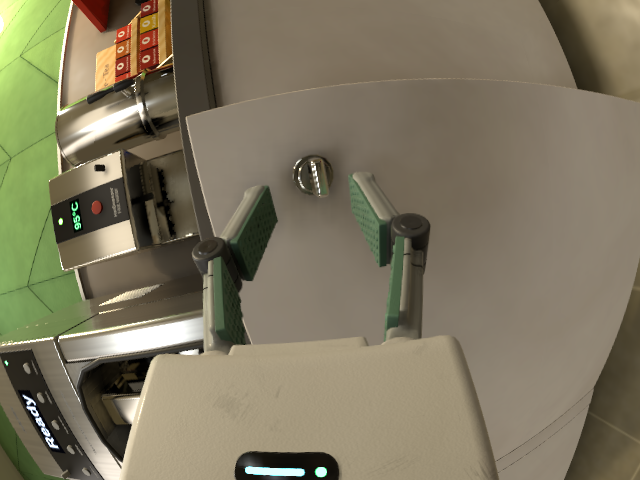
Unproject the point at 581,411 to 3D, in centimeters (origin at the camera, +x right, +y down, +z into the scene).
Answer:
(69.9, 45.9, 47.6)

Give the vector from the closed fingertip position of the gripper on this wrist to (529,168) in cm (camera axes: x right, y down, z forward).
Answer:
(20.4, -5.1, 7.1)

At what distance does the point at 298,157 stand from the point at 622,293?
65.8 cm

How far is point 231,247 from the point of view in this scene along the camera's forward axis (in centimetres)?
12.5

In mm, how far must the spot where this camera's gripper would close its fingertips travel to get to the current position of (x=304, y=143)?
55

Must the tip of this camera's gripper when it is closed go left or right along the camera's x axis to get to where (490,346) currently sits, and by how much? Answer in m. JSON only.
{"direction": "right", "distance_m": 0.200}

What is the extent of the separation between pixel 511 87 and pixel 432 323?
22.9cm

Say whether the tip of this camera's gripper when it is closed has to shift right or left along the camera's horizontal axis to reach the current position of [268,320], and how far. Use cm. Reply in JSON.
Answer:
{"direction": "left", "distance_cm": 3.5}

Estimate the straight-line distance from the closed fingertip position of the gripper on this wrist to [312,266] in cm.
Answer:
6.8

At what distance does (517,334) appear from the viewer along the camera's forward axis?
11.54 inches

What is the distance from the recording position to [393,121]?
0.637ft

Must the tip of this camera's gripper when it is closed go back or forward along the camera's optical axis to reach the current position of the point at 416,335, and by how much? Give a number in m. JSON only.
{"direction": "back", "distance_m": 0.075}

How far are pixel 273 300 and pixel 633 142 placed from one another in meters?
0.57

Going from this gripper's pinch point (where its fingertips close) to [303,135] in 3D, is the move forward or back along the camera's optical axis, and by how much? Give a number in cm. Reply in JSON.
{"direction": "forward", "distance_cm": 2.9}

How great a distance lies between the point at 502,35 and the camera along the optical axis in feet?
1.24

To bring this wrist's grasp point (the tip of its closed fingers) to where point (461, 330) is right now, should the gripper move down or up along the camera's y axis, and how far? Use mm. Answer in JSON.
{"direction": "down", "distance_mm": 109}

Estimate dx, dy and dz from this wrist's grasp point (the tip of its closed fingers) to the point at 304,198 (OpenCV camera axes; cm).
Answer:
(-0.6, -1.0, 4.2)

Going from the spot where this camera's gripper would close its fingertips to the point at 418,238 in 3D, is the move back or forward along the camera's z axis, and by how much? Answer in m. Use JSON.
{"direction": "back", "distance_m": 0.049}

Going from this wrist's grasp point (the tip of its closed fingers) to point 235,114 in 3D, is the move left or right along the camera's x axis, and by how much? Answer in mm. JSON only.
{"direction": "left", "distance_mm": 50}

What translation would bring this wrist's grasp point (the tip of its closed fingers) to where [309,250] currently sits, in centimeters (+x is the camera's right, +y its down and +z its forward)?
(-0.3, 2.5, 5.3)
